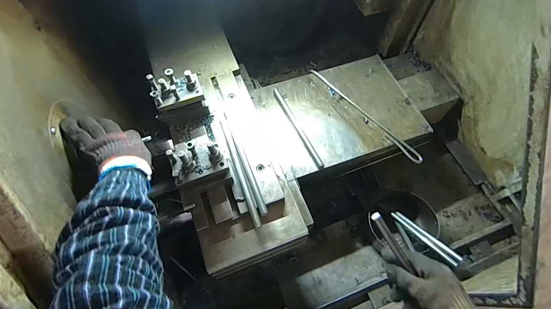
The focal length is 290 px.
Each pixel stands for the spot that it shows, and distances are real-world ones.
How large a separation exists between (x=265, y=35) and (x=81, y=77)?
2.188 feet

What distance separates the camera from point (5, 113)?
0.37m

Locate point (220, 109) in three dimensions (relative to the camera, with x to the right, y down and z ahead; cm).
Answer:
(-12.7, -10.5, 66.4)

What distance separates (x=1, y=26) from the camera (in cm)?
42.1

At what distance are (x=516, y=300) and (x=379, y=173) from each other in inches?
24.63

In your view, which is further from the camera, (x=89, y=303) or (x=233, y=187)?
(x=233, y=187)

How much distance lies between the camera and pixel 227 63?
73.5 centimetres

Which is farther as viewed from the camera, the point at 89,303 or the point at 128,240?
the point at 128,240

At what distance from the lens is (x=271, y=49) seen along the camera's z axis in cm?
114.0

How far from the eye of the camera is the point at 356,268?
81.3 centimetres

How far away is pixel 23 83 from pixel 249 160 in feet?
1.25

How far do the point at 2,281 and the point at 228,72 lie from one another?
0.57m

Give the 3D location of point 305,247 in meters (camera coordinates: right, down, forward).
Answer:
(0.088, 0.270, 0.833)

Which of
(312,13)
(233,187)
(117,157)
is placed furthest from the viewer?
(312,13)

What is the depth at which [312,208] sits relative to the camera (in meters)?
0.95

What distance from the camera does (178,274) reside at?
0.78 meters

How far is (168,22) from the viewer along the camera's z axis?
0.94 metres

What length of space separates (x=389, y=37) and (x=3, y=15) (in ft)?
3.20

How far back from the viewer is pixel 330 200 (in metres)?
0.94

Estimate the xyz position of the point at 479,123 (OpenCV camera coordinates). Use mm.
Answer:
(606, -94, 856)

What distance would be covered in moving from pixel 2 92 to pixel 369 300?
84.5cm

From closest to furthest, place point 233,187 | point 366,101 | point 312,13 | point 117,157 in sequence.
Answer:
point 117,157 < point 233,187 < point 366,101 < point 312,13
